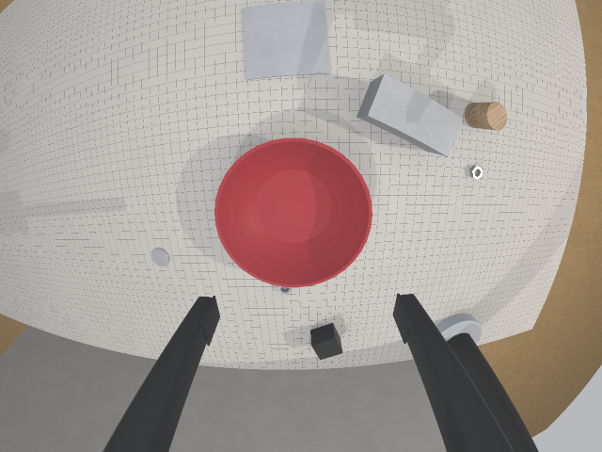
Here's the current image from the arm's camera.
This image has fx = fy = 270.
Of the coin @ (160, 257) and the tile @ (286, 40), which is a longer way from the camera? the coin
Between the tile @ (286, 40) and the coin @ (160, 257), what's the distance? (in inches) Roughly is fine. 10 inches
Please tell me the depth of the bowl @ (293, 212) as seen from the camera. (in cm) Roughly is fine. 25 centimeters
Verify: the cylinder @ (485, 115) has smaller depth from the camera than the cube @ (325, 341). yes
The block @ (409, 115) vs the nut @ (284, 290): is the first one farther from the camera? no
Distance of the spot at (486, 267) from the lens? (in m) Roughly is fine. 0.29 meters
